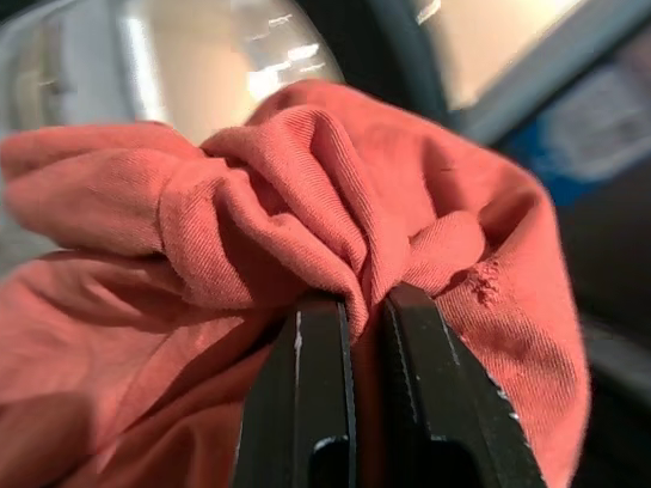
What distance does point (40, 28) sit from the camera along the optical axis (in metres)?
0.30

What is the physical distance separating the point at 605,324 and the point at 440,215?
0.637ft

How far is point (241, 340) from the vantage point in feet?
0.42

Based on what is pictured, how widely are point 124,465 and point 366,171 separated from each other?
10.6 centimetres

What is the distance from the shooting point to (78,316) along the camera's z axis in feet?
0.48

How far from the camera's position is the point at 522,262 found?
0.12m

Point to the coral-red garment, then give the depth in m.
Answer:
[319, 196], 0.115 m

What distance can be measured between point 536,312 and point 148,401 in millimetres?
107

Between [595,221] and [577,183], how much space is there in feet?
0.08

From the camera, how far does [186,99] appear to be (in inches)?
12.10

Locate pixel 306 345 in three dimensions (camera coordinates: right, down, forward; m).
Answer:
(-0.004, 0.019, 0.086)

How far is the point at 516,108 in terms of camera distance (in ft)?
1.03

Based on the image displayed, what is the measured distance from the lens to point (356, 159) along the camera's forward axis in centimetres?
12.0

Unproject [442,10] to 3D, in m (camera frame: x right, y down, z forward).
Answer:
(0.084, -0.169, 0.340)

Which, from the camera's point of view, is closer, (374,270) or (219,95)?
(374,270)

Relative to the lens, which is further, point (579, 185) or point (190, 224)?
point (579, 185)

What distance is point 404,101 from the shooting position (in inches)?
10.47

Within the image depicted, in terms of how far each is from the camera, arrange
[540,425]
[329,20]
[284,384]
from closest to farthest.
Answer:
[284,384] → [540,425] → [329,20]
